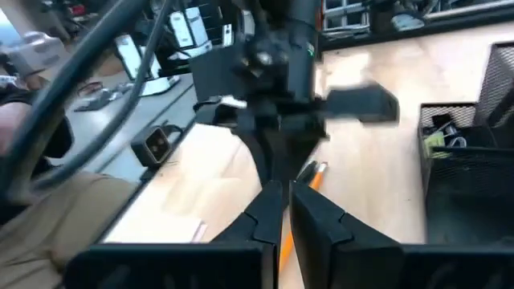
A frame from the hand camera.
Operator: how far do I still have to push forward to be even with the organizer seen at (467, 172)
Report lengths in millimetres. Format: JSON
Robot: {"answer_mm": 100}
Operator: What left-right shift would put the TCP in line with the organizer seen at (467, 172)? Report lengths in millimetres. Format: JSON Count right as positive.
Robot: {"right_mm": 167}
